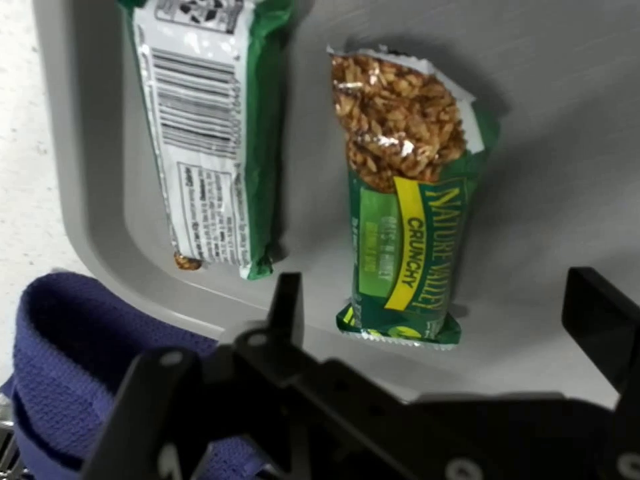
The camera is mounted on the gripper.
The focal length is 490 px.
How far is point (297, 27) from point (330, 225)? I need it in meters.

approximately 0.082 meters

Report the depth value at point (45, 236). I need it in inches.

approximately 10.1 inches

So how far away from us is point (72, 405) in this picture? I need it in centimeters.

approximately 27.1 centimeters

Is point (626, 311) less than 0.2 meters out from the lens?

yes

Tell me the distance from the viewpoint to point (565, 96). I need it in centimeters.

approximately 14.6 centimeters

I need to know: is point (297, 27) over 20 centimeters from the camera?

no

